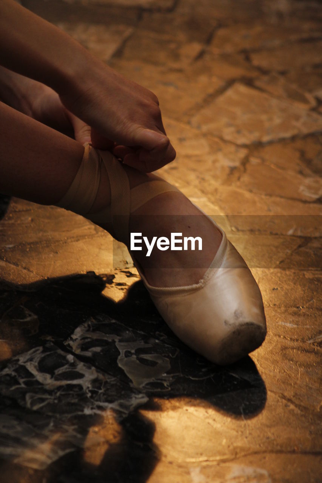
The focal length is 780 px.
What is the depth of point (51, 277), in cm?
68.2
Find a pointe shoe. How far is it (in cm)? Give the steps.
Pixel: (193, 305)
Edges: (82, 159), (254, 348)
Size in the image = √((254 − 82)² + (348 − 159)²) = 256 px
Actual size ≈ 20.0 cm
Distance = focal length × actual size ÷ size in the image = 780 × 20.0 ÷ 256 = 60.9 cm
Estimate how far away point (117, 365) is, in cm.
59.4
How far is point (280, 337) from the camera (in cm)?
63.4
